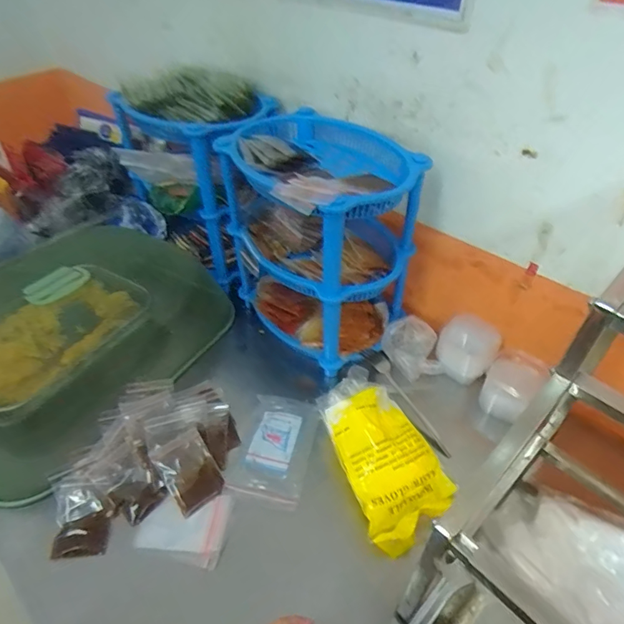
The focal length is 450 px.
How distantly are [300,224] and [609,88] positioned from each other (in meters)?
0.425

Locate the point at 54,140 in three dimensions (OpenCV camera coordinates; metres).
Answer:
(-0.543, -0.363, 0.954)

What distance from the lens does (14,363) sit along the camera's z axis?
67.4 centimetres

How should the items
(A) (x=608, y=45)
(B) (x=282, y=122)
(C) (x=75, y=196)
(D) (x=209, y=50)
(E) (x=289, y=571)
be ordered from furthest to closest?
(D) (x=209, y=50) → (C) (x=75, y=196) → (B) (x=282, y=122) → (E) (x=289, y=571) → (A) (x=608, y=45)

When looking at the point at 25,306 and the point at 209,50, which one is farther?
the point at 209,50

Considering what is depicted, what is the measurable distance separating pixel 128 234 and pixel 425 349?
579 millimetres

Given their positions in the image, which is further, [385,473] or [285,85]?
[285,85]

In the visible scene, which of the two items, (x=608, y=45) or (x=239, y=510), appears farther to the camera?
(x=239, y=510)

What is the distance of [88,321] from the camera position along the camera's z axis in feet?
2.460

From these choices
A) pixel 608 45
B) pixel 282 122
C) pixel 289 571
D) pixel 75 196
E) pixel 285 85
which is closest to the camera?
pixel 608 45

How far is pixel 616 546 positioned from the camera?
50.2cm

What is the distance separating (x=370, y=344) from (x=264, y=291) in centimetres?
22.3

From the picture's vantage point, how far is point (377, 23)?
566 mm

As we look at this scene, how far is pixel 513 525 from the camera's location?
55.5 cm

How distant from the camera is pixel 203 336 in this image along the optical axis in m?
0.755

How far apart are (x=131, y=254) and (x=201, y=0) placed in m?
0.465

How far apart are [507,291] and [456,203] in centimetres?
14.1

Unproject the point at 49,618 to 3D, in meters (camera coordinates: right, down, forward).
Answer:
(-0.291, 0.339, 0.501)

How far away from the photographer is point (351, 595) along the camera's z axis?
500 mm

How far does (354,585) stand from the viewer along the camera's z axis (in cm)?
50.8

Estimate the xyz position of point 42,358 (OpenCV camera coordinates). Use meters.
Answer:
(-0.397, 0.069, 0.667)

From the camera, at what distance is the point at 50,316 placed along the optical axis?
749 mm

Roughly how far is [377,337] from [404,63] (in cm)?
39.8
